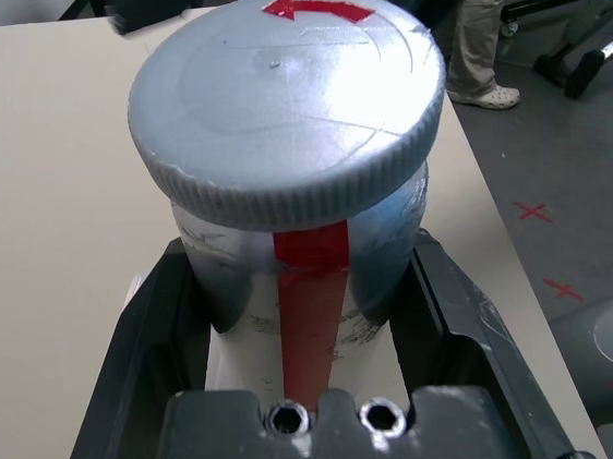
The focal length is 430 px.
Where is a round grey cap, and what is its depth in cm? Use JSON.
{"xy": [287, 110], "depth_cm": 6.6}
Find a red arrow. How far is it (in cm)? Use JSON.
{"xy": [284, 7], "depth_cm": 8.3}
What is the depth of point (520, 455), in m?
0.06
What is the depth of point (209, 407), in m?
0.06
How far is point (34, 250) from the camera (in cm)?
34.4
